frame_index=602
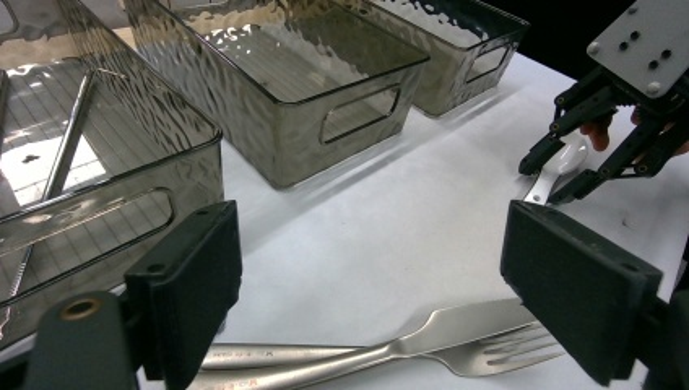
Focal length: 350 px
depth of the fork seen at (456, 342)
approx. 19.1 cm

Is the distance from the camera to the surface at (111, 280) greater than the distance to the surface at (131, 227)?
no

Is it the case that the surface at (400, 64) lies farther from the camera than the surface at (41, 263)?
yes

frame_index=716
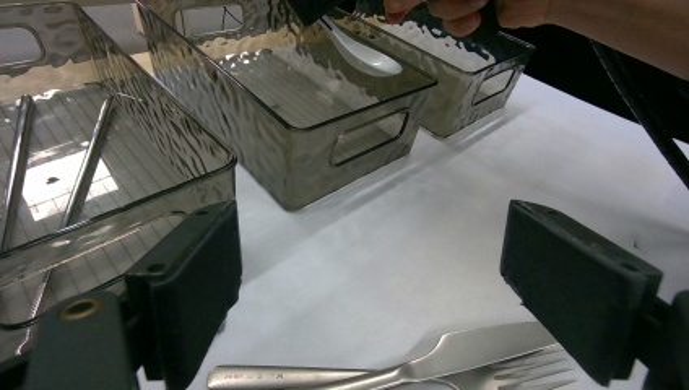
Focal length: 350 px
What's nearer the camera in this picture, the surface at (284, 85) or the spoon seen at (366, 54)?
the spoon seen at (366, 54)

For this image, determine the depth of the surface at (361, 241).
approx. 26.1 cm

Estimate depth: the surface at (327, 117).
approx. 36.7 cm

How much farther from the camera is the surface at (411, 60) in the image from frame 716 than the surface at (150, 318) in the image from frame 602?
29.4 cm

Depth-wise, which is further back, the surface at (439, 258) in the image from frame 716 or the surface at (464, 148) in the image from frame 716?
the surface at (464, 148) in the image from frame 716

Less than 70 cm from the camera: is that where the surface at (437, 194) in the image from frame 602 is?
yes

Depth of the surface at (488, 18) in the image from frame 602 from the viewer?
approx. 42.9 cm

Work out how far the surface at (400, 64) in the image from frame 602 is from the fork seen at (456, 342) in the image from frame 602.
approx. 23.2 cm

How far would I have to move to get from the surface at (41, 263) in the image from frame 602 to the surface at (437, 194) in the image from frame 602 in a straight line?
approx. 26.8 cm

